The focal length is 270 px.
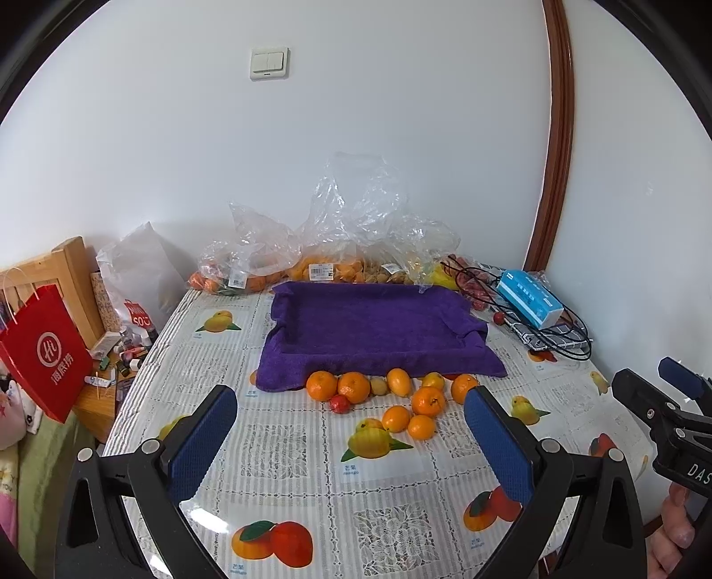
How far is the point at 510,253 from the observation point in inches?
29.42

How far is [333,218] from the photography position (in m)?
0.44

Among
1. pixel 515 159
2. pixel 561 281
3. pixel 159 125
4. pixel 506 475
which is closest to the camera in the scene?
pixel 506 475

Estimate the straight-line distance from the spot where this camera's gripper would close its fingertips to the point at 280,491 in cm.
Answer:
20.8

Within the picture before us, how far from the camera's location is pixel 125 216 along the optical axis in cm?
55.1

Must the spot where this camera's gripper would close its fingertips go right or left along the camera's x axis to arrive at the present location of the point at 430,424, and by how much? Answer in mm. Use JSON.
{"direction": "right", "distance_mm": 96}

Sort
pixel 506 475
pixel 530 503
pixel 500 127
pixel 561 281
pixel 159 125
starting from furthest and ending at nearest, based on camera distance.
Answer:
1. pixel 561 281
2. pixel 500 127
3. pixel 159 125
4. pixel 506 475
5. pixel 530 503

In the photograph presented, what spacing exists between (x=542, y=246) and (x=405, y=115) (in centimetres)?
56.4

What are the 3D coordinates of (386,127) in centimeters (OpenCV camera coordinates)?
(8.1, -42.4, 53.3)

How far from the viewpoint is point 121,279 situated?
1.542 feet

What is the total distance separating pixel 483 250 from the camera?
733 millimetres

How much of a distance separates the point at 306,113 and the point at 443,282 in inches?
19.94

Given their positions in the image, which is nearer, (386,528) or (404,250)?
(386,528)

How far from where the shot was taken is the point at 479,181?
2.025 ft

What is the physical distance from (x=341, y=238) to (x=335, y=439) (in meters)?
0.30

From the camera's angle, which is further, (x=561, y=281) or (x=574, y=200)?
(x=561, y=281)

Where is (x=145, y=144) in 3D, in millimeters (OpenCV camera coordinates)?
(-533, -424, 458)

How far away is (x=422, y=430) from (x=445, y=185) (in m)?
0.59

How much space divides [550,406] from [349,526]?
1.174 feet

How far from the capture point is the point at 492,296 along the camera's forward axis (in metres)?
0.56

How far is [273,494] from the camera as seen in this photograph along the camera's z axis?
0.23 metres

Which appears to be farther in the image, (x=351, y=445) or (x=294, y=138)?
(x=294, y=138)

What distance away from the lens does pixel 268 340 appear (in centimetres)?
40.3

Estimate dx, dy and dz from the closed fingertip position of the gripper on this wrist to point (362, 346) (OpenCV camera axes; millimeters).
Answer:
(18, 27, 313)

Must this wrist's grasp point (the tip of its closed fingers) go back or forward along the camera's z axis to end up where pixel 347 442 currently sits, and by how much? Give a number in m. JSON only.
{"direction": "forward", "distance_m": 0.170}

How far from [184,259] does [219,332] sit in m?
0.36

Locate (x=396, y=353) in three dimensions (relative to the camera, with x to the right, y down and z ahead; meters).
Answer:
(0.064, 0.064, 0.385)
